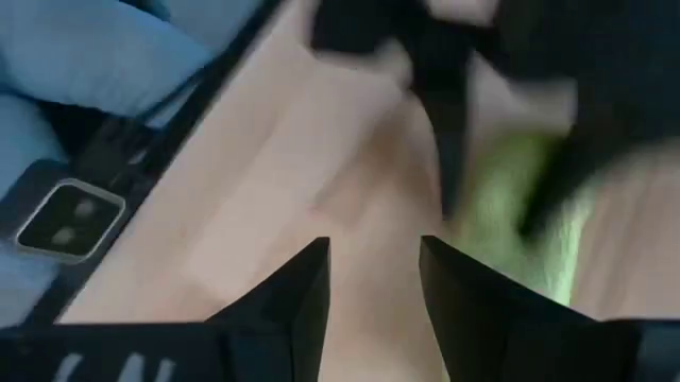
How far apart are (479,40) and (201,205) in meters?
0.174

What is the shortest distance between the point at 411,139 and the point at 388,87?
0.038 m

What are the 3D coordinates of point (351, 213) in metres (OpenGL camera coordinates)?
(0.006, -0.012, -0.194)

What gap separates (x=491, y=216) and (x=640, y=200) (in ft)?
0.251

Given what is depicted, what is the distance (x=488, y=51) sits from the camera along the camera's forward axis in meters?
0.134

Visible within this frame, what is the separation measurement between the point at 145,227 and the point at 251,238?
72 millimetres

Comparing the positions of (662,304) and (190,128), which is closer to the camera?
(662,304)

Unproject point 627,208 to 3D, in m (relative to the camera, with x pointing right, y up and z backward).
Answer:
(0.147, -0.008, -0.174)

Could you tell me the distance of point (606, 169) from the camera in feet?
0.489

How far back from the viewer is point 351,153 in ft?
0.669

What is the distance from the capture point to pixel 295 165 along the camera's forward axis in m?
0.208

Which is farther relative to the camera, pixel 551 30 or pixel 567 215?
pixel 567 215

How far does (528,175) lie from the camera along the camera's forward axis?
6.75 inches

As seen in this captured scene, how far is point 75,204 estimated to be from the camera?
202 millimetres

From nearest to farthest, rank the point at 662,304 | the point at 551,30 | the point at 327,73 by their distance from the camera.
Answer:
the point at 551,30, the point at 662,304, the point at 327,73

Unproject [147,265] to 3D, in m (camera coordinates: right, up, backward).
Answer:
(-0.118, -0.044, -0.208)

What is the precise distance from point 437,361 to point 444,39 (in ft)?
0.481

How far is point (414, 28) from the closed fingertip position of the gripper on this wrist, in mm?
86

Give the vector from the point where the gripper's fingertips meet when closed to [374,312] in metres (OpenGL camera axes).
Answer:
(0.007, -0.044, -0.069)

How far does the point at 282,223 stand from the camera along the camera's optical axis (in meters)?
0.200

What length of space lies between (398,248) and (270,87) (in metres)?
0.133

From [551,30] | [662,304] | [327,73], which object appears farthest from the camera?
[327,73]

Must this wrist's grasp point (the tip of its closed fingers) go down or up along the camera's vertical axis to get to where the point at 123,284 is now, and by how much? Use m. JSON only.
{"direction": "down", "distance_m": 0.038}

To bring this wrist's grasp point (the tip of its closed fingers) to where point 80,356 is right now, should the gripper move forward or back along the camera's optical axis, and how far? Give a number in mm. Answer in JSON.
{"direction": "back", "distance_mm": 74}

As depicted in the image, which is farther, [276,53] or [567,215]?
[276,53]

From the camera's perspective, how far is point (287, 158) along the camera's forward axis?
0.210 metres

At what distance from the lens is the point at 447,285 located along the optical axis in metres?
0.081
